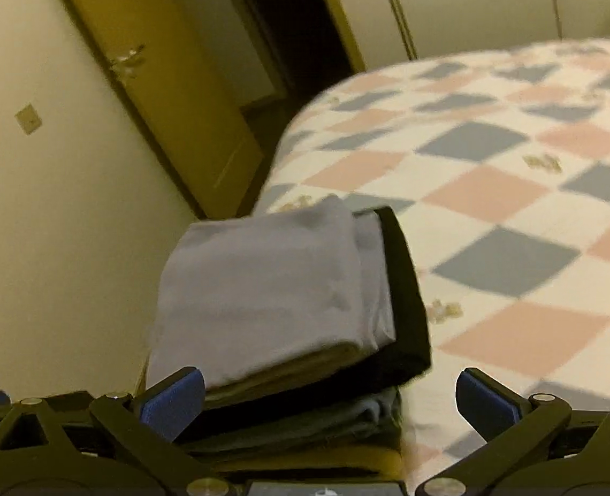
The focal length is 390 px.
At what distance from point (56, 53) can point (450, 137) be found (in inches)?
56.57

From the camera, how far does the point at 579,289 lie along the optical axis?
0.442 meters

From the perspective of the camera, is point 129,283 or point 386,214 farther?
point 129,283

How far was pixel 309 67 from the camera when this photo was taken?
338.4cm

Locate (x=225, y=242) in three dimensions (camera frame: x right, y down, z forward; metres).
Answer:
(-0.079, -0.006, 0.390)

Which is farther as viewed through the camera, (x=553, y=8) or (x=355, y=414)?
(x=553, y=8)

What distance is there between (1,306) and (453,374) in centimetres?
116.3

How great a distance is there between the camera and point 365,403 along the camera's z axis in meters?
0.276

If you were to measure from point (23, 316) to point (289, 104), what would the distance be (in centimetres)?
273.2

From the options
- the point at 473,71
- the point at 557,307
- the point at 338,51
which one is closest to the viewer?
the point at 557,307

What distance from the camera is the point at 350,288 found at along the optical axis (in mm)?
292

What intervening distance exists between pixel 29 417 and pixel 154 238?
1676 millimetres

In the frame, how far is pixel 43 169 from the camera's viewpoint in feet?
3.700

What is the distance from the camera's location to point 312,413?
29.2cm

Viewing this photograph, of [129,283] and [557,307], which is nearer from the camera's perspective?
[557,307]

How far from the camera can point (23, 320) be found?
970 mm

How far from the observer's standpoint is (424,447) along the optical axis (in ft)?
1.219

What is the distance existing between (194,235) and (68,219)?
1060 millimetres

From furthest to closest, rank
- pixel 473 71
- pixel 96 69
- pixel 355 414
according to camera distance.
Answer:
pixel 96 69, pixel 473 71, pixel 355 414

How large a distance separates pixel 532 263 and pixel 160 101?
1680 mm

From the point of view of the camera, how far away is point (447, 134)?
0.753 meters

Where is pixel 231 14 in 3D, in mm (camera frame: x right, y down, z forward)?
(-629, -1980, 2914)

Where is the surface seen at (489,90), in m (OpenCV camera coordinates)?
(0.483, -0.431, 0.924)
